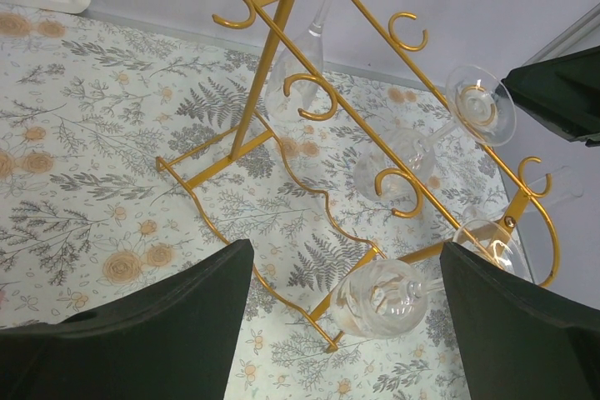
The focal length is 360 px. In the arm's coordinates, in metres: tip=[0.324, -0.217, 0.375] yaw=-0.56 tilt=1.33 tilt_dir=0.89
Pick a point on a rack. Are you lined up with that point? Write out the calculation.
Rack: at (524, 196)
Spot straight below the gripper: (219, 325)
Gap right in the picture ≈ 0.167 m
Gap up in the picture ≈ 0.075 m
Picture right, in the arm's axes = (cos(yaw), sin(yaw)) = (cos(-0.56), sin(-0.56)) = (0.847, -0.531)
Picture up, in the arm's axes = (-sin(yaw), cos(yaw)) = (0.531, 0.847)
Move = gap right * picture right + gap up * picture up = 0.167 * (0.847, -0.531) + 0.075 * (0.531, 0.847) = (0.181, -0.025) m
Goal = tip + move = (0.324, -0.217) + (0.181, -0.025) = (0.505, -0.242) m
Distance to move = sqrt(0.181^2 + (-0.025)^2) = 0.183 m
Lined up (within 0.02 m)? 0.183 >= 0.02, so no
